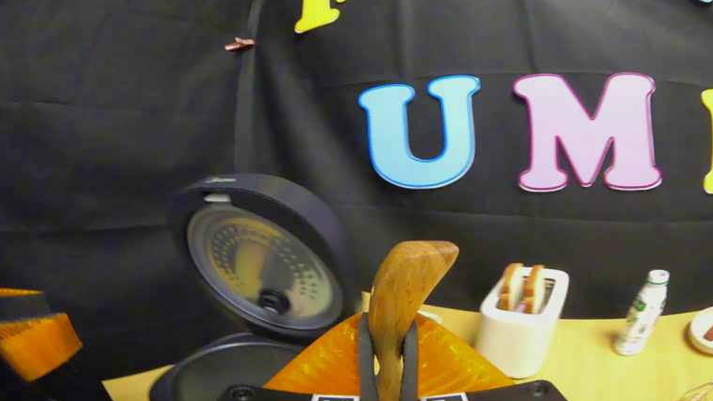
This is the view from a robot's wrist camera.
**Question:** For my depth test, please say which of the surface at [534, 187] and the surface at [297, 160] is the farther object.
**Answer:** surface at [297, 160]

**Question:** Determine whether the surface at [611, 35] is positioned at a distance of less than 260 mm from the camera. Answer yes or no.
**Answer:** No.

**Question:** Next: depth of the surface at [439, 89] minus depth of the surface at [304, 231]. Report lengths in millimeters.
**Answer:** 429

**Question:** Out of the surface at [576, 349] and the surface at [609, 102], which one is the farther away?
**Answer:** surface at [609, 102]

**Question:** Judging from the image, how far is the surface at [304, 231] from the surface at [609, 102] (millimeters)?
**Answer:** 747

